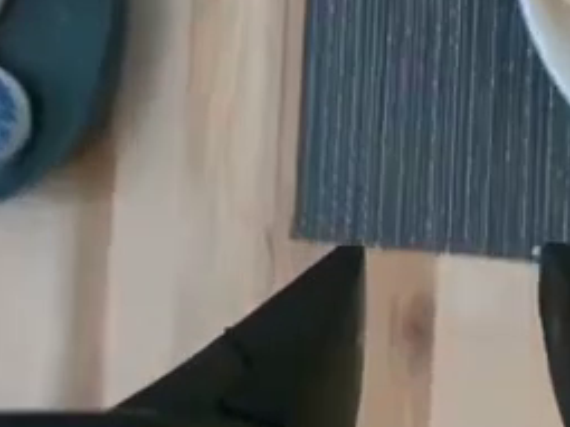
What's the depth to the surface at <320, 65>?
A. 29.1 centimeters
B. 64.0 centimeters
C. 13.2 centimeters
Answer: A
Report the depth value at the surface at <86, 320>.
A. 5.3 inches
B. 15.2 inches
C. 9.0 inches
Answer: B
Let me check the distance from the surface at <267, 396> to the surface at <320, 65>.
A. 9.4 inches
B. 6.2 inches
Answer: A
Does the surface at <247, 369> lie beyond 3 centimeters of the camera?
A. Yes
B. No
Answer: A
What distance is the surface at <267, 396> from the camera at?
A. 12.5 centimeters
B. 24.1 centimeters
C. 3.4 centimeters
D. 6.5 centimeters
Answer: D
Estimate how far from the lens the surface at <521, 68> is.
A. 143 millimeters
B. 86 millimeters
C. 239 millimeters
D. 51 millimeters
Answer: C
